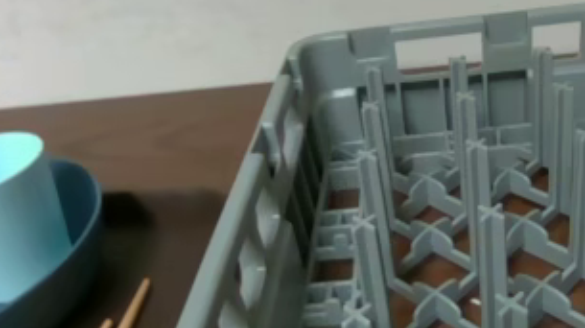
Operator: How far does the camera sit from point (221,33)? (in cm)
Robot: 62.5 centimetres or so.
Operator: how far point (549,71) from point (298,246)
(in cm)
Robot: About 21.1 centimetres, straight-line.
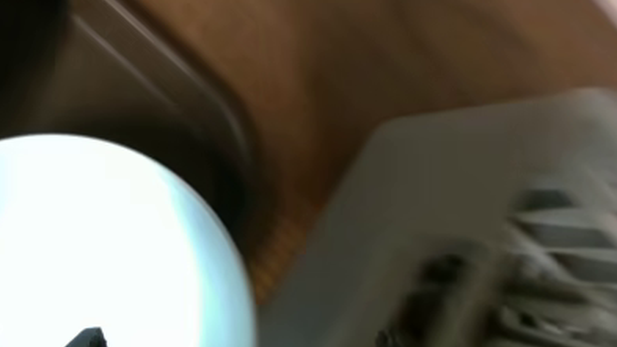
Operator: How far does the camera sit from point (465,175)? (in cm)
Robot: 18.2 centimetres or so.
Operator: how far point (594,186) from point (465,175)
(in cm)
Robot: About 6.6 centimetres, straight-line.
